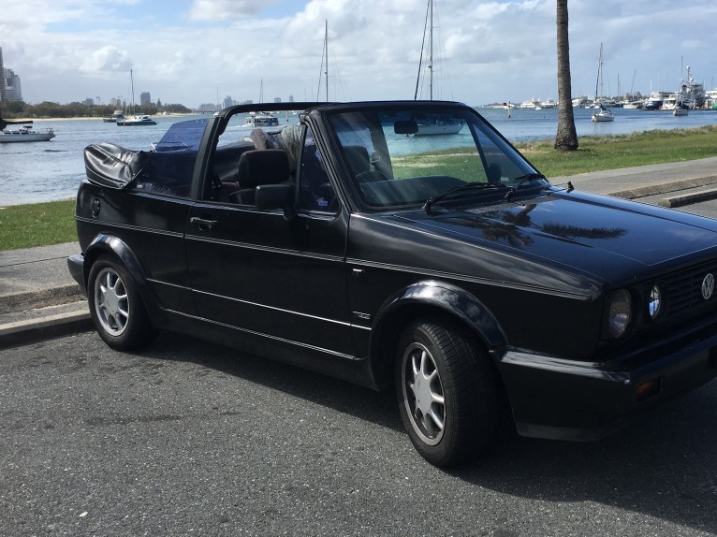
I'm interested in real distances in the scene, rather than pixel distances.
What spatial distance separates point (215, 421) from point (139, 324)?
142 cm

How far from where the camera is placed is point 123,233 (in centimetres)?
583

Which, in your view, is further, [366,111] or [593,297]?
[366,111]

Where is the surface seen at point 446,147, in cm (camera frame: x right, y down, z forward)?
(53, -72, 502)

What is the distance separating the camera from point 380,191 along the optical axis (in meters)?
4.42

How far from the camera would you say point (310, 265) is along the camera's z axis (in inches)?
175

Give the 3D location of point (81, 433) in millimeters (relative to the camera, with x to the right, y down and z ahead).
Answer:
(-1434, 858, 4539)

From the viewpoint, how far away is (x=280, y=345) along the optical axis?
4.71 meters

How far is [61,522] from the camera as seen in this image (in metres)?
3.57

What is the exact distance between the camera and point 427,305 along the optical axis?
3772 mm

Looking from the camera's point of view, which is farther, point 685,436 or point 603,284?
point 685,436

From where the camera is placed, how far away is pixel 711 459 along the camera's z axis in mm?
3800

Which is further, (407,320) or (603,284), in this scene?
(407,320)

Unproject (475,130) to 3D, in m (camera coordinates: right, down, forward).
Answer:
(0.72, -0.84, 5.15)

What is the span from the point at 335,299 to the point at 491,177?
4.20 ft

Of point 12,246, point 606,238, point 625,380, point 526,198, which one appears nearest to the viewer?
point 625,380

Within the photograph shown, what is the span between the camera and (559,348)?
3.41 metres

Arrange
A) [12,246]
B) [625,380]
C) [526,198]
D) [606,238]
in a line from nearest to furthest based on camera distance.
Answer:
1. [625,380]
2. [606,238]
3. [526,198]
4. [12,246]

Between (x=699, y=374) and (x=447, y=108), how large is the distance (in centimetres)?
235

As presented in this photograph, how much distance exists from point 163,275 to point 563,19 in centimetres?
2082

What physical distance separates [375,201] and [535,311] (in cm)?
122

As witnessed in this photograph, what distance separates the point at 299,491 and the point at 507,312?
1.19 m

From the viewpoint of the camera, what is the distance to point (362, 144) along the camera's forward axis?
15.1 ft
